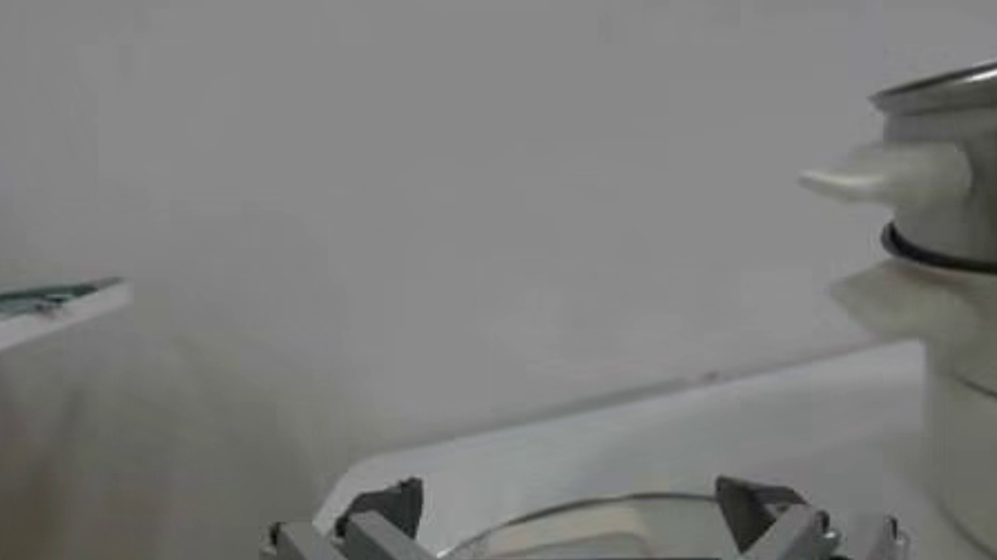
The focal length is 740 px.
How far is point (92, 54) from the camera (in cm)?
64.1
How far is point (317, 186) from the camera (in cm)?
65.2
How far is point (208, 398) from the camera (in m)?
0.71
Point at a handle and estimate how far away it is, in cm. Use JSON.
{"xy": [911, 177], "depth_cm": 29.6}
